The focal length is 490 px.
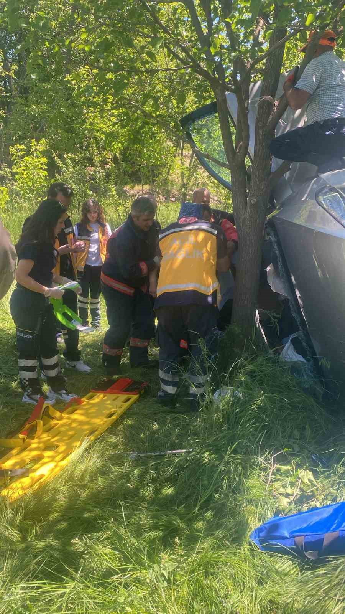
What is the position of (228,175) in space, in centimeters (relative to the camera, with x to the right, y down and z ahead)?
(79, -186, 695)

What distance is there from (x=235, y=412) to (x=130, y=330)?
90.5 inches

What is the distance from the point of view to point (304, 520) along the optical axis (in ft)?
7.97

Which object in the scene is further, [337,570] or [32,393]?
[32,393]

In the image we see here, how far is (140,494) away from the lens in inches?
118

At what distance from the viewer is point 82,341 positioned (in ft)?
20.9

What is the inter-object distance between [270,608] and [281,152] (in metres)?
3.34

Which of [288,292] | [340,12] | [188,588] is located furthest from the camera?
[288,292]

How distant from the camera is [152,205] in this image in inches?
189

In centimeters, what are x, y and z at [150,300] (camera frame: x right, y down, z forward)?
(-25, -7, 541)

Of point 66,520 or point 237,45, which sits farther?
point 237,45

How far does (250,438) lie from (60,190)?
3106mm

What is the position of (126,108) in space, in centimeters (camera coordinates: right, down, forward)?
(-52, -223, 551)

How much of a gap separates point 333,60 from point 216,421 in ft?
9.93

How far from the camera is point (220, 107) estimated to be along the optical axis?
15.6 ft

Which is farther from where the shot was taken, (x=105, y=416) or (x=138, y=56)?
(x=138, y=56)

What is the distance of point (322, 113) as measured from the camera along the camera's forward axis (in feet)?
13.2

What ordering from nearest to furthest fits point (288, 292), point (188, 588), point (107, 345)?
point (188, 588), point (288, 292), point (107, 345)

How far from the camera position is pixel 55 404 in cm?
447

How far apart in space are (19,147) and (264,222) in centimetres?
822

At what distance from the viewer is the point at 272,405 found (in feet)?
11.7

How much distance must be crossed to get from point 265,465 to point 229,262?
203 centimetres

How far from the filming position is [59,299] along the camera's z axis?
423 centimetres
